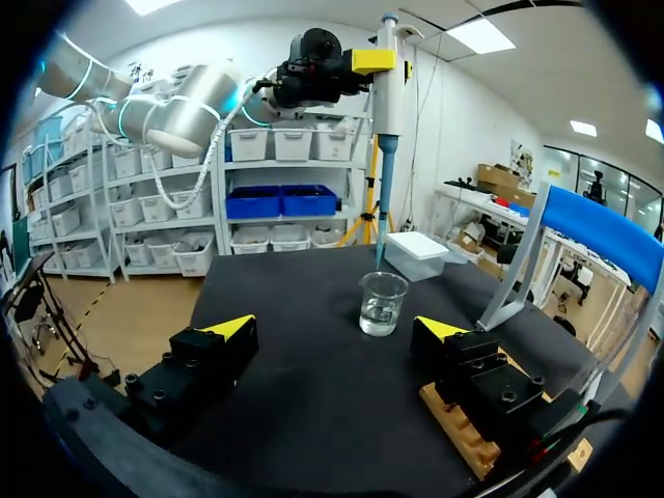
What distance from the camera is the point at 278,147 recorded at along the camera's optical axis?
1.394 m

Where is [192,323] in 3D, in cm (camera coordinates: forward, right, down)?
(28.7, -23.8, 13.3)

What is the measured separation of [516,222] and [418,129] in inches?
62.19

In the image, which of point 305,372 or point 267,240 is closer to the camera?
point 305,372

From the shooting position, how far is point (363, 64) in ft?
0.492

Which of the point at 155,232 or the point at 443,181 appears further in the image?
the point at 443,181

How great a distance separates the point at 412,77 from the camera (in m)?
1.955

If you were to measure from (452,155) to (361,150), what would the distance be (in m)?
1.474

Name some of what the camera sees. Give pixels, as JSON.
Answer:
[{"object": "beaker", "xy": [383, 303]}]

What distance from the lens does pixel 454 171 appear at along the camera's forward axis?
2626 millimetres

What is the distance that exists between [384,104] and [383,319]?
26.8 cm

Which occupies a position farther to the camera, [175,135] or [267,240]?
[267,240]

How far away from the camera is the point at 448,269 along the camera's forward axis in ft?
1.676

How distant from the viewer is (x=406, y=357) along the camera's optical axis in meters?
0.270

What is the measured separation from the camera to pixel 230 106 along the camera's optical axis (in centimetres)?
28.3

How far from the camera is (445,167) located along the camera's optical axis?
8.396 ft

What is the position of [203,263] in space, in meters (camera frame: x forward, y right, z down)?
(1.457, -1.017, 0.157)

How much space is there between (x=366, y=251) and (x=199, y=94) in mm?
525
